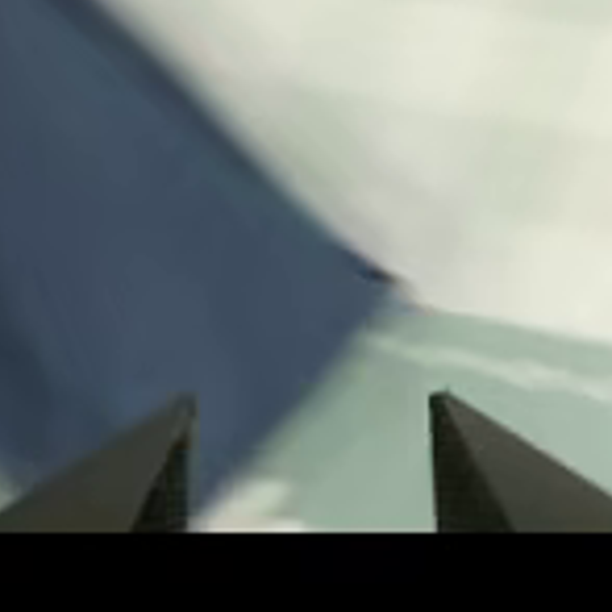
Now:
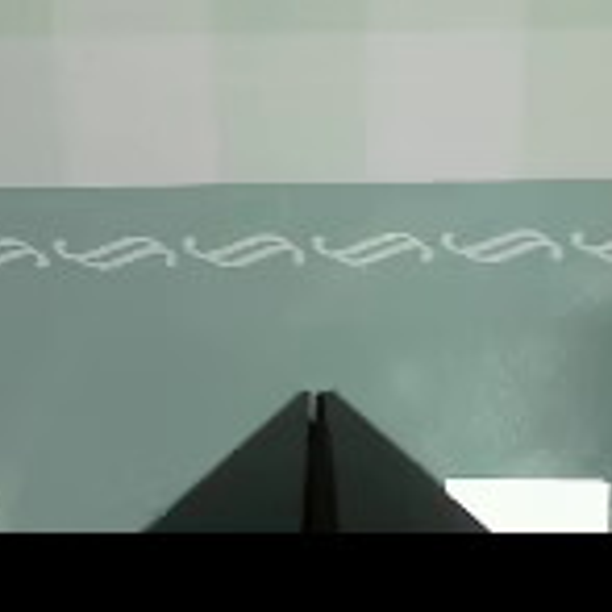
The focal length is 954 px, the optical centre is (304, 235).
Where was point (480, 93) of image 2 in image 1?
out of view
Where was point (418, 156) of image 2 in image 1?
out of view
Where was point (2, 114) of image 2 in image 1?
[501, 251]
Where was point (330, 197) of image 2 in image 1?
out of view
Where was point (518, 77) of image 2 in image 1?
out of view
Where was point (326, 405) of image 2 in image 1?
on the gripper
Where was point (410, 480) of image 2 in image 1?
on the gripper
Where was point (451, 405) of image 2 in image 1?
out of view
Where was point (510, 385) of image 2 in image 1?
out of view
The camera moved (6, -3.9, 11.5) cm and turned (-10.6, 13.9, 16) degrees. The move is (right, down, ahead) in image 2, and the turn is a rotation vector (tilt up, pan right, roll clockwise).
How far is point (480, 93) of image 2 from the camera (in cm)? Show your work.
Match in image 1: out of view, so can't triangulate
Depth by eye ≈ 26.4 cm
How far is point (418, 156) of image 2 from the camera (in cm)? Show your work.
Match in image 1: out of view, so can't triangulate
Depth by eye ≈ 27.1 cm
